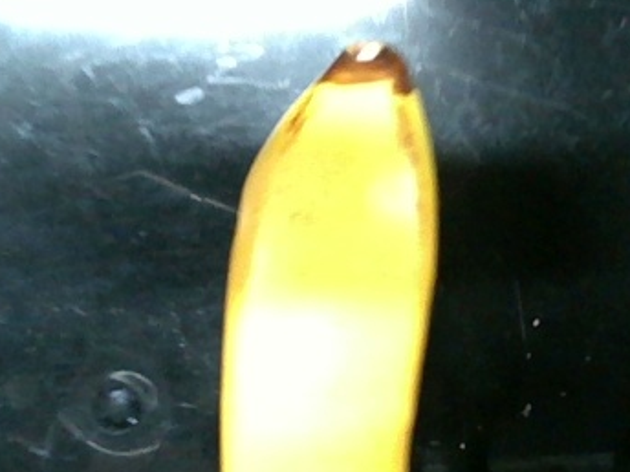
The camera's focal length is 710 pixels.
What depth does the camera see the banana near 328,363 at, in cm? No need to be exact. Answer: 12 cm
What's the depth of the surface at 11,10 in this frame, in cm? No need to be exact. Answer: 14 cm
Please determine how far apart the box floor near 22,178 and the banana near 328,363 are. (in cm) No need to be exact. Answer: 7 cm
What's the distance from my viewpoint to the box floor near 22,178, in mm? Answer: 150 mm
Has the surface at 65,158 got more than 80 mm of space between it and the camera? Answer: yes
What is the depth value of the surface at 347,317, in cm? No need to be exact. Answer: 12 cm
